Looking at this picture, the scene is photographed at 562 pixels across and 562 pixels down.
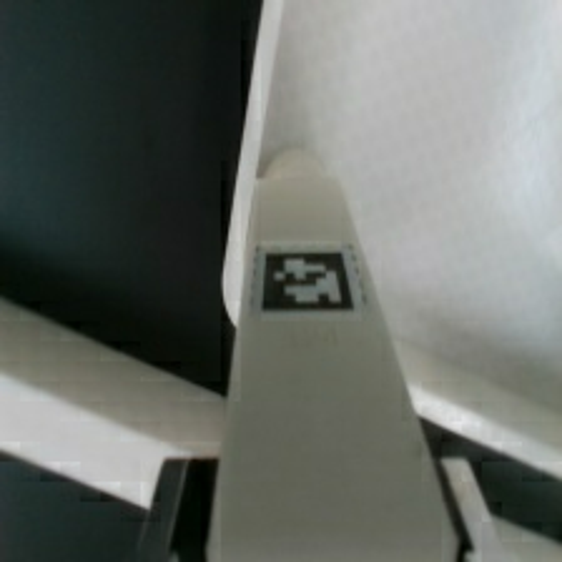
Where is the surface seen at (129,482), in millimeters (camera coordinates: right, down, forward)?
(-65, 48, 166)

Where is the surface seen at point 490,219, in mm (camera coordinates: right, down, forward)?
(92, -14, 178)

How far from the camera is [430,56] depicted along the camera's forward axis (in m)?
0.163

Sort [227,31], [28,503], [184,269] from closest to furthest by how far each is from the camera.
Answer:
[227,31]
[184,269]
[28,503]

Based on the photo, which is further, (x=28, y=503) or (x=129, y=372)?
(x=28, y=503)

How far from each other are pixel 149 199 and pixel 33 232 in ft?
0.170

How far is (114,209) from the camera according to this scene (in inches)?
6.82

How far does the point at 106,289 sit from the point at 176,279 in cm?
3.2

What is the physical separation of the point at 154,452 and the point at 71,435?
0.033 metres

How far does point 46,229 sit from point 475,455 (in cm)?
21.3

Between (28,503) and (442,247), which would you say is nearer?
(442,247)

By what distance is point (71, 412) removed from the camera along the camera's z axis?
16.0 centimetres

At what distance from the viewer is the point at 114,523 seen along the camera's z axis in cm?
20.6

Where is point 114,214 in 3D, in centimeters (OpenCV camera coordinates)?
(-7.5, -1.5, 17.4)

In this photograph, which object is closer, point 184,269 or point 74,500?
point 184,269

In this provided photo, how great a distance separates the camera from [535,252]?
0.595 ft

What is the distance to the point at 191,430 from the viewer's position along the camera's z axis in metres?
0.172

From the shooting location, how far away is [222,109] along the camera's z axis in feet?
0.543

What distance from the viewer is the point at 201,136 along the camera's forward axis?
168 mm

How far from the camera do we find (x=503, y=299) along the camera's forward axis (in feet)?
0.609

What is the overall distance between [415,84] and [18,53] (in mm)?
161

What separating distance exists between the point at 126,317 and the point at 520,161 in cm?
18.0

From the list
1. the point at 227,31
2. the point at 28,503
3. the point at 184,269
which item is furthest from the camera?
the point at 28,503
